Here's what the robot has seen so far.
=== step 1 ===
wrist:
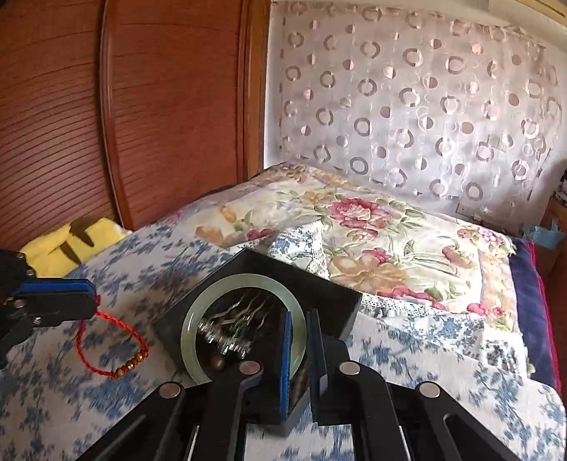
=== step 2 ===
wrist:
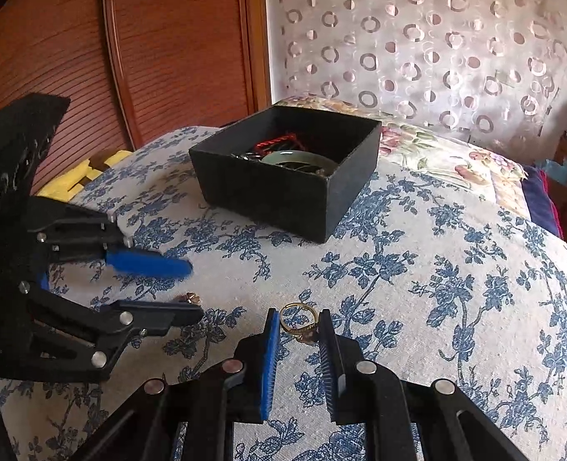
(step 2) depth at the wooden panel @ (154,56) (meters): 0.72
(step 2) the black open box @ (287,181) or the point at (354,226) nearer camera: black open box @ (287,181)
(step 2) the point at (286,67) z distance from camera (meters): 1.96
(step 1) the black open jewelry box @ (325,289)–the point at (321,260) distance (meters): 0.55
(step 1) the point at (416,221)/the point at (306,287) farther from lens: point at (416,221)
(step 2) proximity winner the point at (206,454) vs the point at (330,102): point at (206,454)
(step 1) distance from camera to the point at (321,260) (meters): 0.76
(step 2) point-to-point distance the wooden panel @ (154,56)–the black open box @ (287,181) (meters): 0.99
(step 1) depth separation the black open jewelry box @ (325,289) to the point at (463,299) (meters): 0.40
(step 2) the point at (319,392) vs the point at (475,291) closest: point at (319,392)
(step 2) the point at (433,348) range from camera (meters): 0.12
